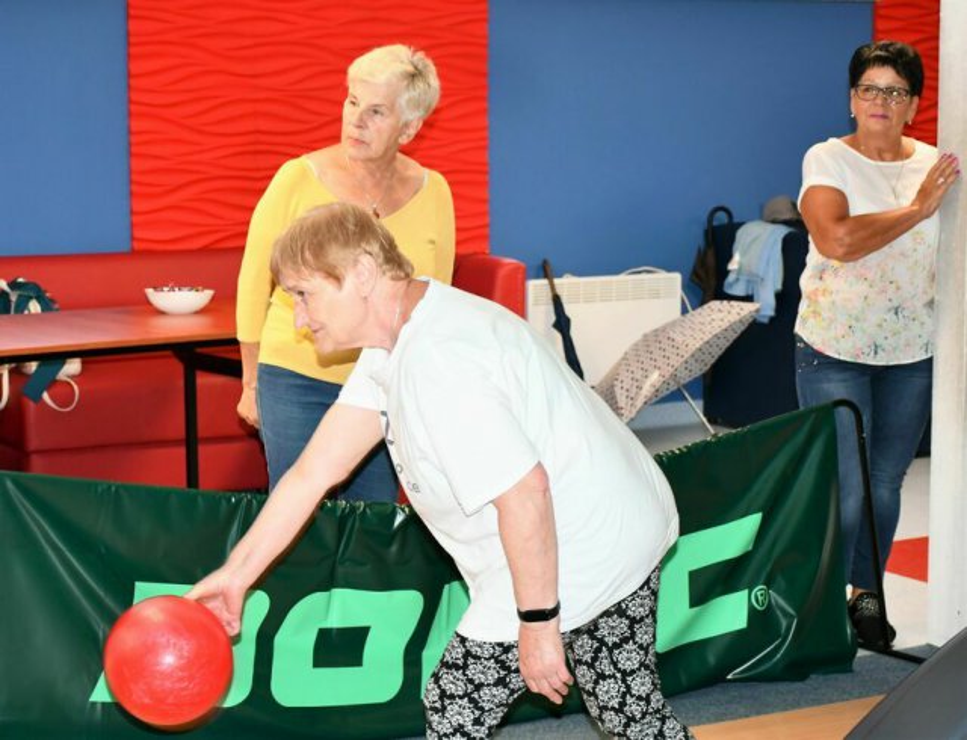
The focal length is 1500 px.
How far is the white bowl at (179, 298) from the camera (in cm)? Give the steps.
Endpoints: (144, 294), (214, 294)
Actual size: about 24.6 cm
Apparent size = 214 - 144 = 70 px
Depth = focal length * actual size / apparent size = 1500 * 24.6 / 70 = 527.1 cm
